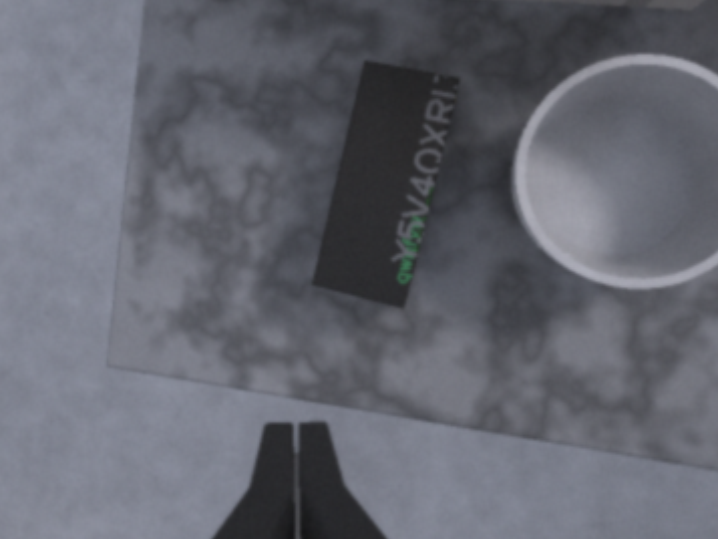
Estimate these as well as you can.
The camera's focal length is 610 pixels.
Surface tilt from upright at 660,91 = 6°
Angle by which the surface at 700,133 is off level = 82°
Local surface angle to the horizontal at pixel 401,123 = 0°
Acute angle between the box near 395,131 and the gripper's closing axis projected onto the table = 76°
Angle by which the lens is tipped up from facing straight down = 7°
